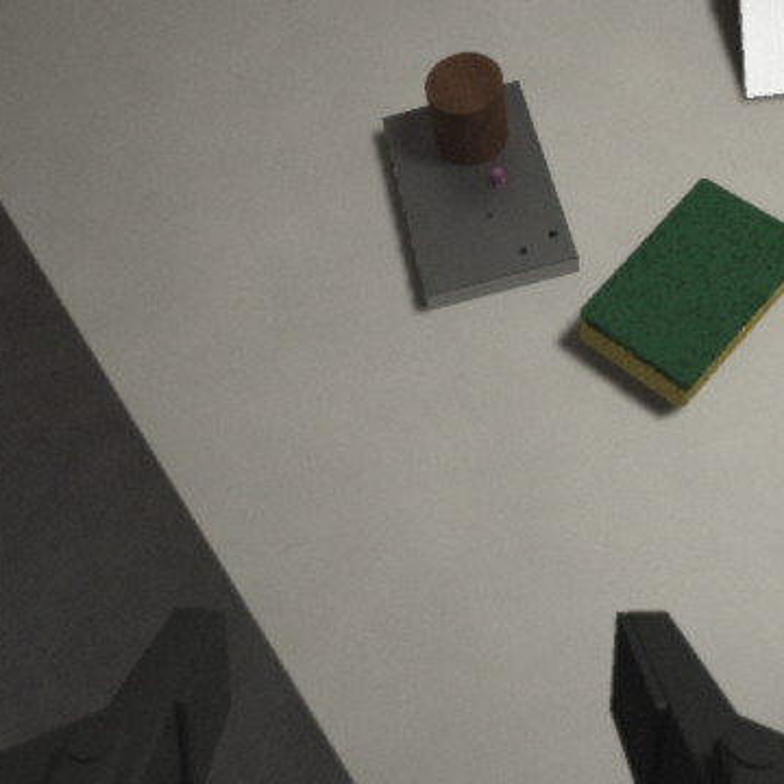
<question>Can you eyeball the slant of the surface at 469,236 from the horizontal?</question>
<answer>roughly 0 degrees</answer>
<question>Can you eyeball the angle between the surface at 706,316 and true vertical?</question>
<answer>roughly 90 degrees</answer>
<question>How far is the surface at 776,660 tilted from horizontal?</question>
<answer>roughly 0 degrees</answer>
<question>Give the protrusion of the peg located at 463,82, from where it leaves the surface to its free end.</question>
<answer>roughly 45 millimeters</answer>
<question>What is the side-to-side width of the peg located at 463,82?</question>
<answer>roughly 43 millimeters</answer>
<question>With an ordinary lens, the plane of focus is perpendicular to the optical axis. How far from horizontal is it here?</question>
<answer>roughly 25 degrees</answer>
